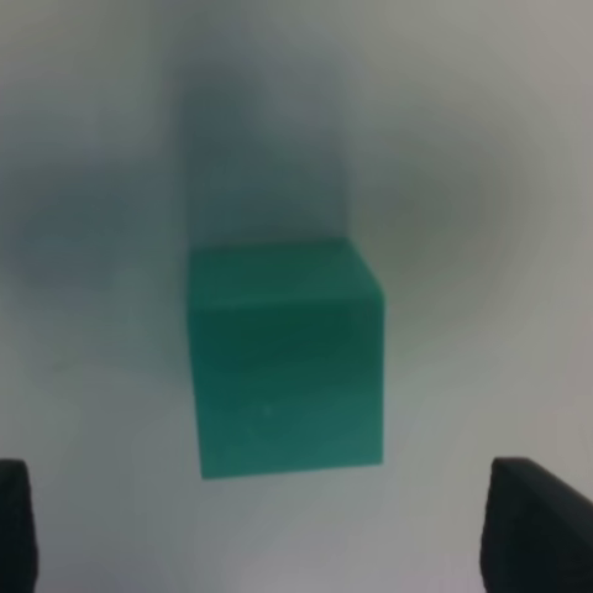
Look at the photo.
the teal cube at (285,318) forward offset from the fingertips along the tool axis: 3cm.
